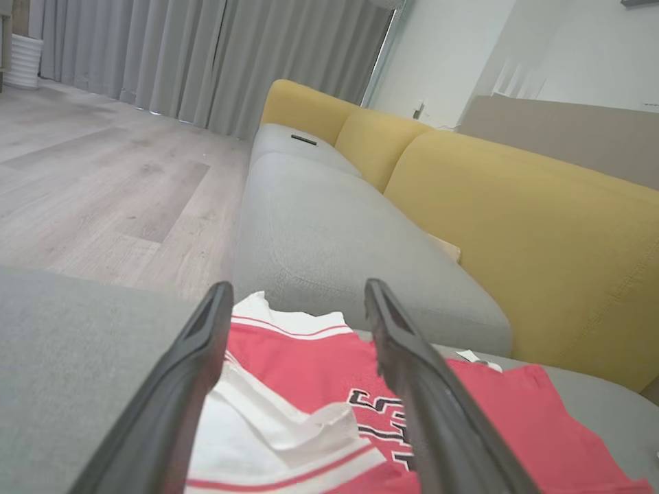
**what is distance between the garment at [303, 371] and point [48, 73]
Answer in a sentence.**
I'd say 405 cm.

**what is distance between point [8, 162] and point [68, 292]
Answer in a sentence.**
I'd say 144 cm.

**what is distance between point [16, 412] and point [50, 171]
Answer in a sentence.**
I'd say 152 cm.

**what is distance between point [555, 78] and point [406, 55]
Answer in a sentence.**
I'd say 137 cm.

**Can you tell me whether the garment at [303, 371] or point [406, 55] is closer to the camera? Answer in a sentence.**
That's the garment at [303, 371].

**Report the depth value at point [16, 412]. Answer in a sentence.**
It's about 18 cm away.

